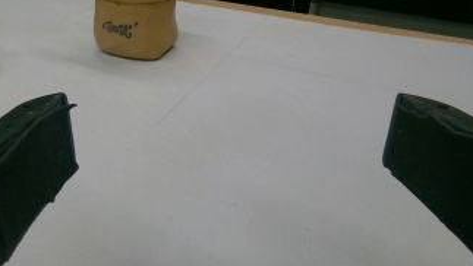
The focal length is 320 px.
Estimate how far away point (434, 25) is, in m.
1.462
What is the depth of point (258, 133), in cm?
22.2
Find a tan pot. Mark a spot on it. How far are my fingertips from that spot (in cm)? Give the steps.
Where the fingertips would meet: pixel (226, 113), depth ≈ 11.2 cm
Tan pot: pixel (136, 31), depth ≈ 29.7 cm
Ahead = object depth − fingertip depth = 29.7 − 11.2 = 18.5 cm
Right of the fingertips ≈ -6.9 cm
Down from the fingertips ≈ -6.6 cm
Total distance = √(ahead² + right² + down²) = √(18.5² + (-6.9)² + (-6.6)²) = 20.8 cm
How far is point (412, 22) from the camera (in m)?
1.505
